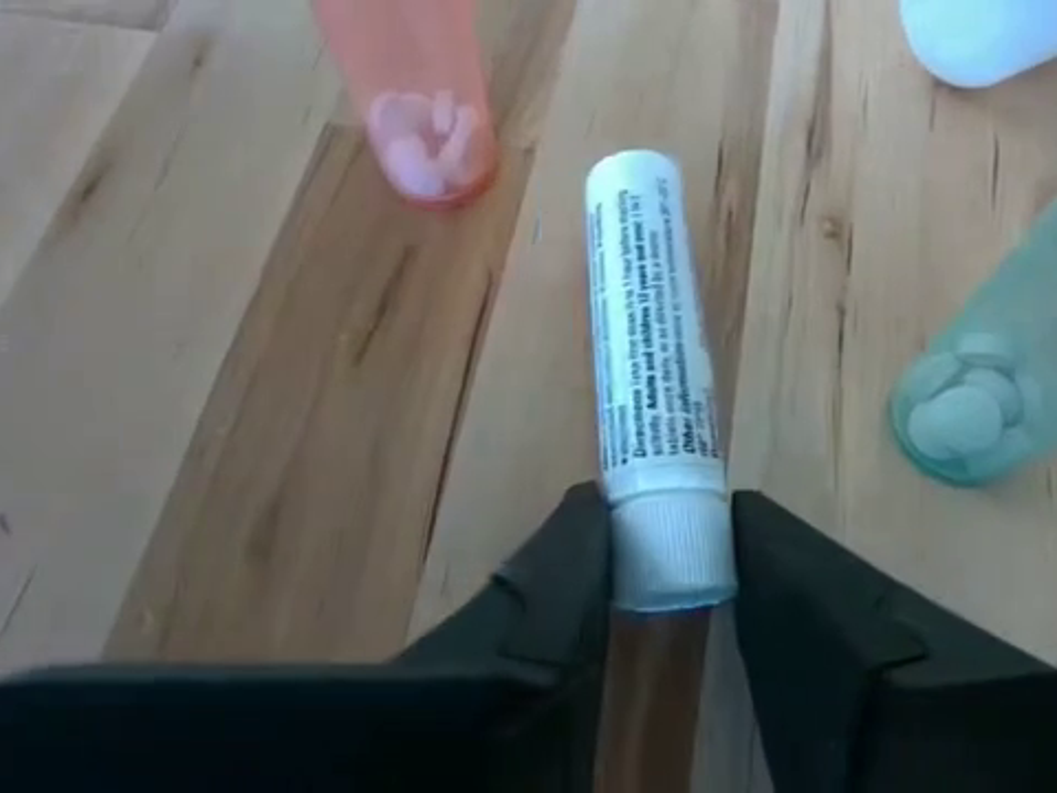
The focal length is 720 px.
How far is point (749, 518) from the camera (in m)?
0.10
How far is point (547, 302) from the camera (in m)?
0.12
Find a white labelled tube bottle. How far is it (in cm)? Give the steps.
Pixel: (659, 437)
Edges: (598, 386), (710, 374)
Size in pixels = sqrt((710 - 598)**2 + (386 - 374)**2) = 113 px
Real size ~ 1.7 cm
Distance = focal length * real size / size in pixels = 720 * 1.7 / 113 = 10.8 cm
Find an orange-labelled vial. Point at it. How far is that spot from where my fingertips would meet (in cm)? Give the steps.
Where the fingertips would meet: at (682, 527), depth ~ 11.0 cm
Orange-labelled vial: at (404, 42), depth ~ 10.5 cm
Ahead = object depth - fingertip depth = 10.5 - 11.0 = -0.5 cm
Right of the fingertips ~ -4.2 cm
Down from the fingertips ~ -7.2 cm
Distance = sqrt(ahead**2 + right**2 + down**2) = sqrt((-0.5)**2 + (-4.2)**2 + (-7.2)**2) = 8.4 cm
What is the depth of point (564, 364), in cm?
12.0
